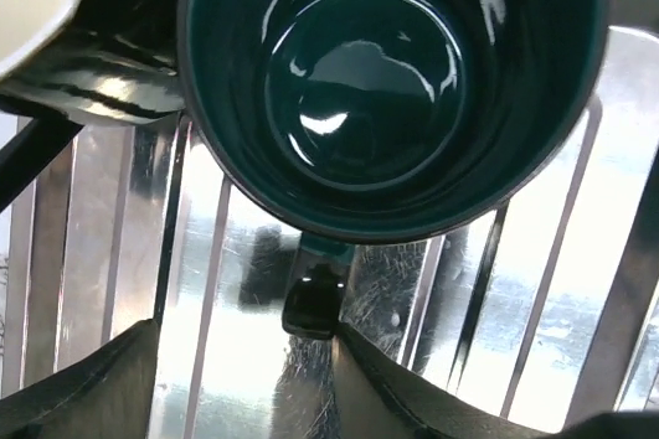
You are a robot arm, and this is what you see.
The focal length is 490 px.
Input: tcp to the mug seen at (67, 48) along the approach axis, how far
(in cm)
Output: Approx. 0.9 centimeters.
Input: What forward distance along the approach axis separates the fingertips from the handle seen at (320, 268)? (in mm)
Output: Approx. 12 millimeters.
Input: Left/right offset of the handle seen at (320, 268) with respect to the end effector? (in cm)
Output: Right by 2.3 centimeters.
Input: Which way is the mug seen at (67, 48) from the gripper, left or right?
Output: Left.
